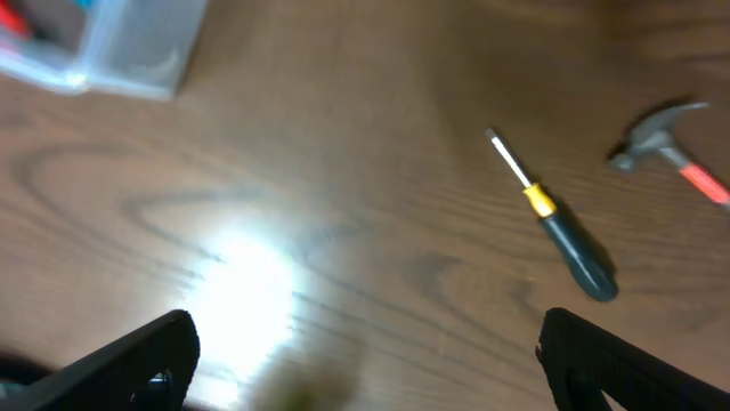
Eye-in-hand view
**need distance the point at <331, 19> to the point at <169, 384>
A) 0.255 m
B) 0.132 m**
A

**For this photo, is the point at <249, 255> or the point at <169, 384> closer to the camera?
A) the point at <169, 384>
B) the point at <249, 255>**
A

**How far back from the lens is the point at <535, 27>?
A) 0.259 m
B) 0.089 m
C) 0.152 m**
A

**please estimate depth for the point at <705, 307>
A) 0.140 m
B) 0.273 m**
B

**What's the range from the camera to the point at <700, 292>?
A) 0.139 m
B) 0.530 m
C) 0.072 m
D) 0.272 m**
D

